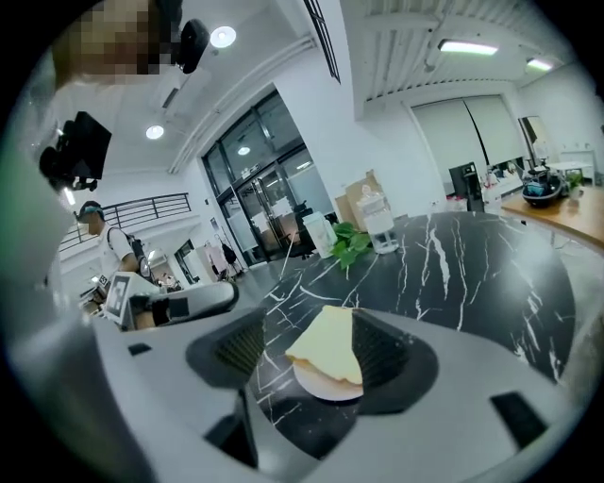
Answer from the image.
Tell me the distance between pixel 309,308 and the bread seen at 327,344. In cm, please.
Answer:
I'd say 13.1 cm.
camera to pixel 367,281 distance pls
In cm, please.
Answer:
The camera is 31.8 cm from pixel 367,281.
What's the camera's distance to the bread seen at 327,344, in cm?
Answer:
19.3 cm.
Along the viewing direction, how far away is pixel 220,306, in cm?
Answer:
Roughly 13.4 cm.
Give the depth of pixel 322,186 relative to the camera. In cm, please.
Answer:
Somewhere near 331.1 cm.
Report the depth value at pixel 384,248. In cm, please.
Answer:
It's 39.8 cm away.
